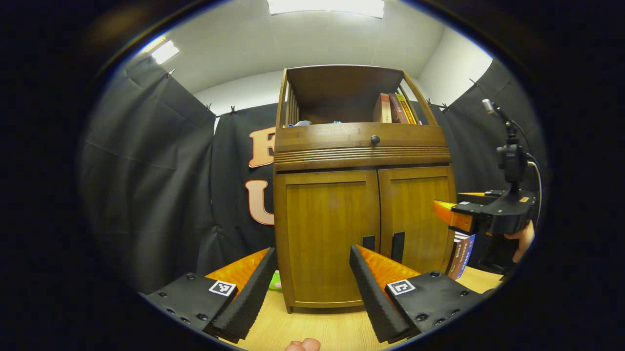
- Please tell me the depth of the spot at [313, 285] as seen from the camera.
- The depth is 35.9 centimetres.
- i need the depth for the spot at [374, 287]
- About 7.1 centimetres from the camera.
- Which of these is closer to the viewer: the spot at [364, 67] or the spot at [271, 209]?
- The closer one is the spot at [364, 67].
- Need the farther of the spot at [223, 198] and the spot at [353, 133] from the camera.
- It would be the spot at [223, 198].
